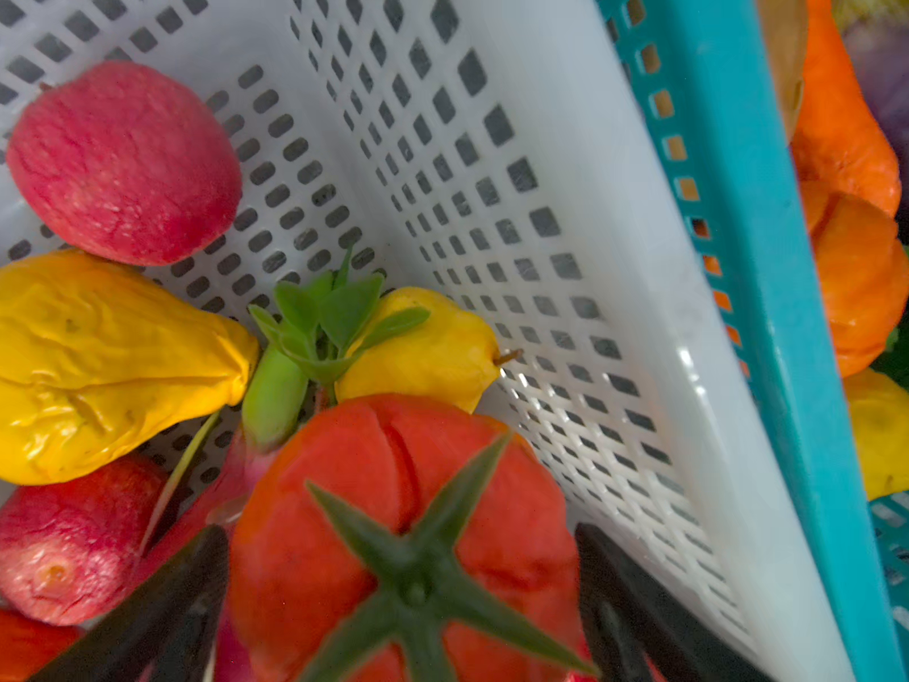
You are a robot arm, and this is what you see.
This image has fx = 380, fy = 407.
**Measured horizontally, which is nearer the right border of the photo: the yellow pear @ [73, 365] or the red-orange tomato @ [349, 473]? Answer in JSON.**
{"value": "the red-orange tomato"}

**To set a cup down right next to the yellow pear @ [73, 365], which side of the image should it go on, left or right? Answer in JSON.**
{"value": "left"}

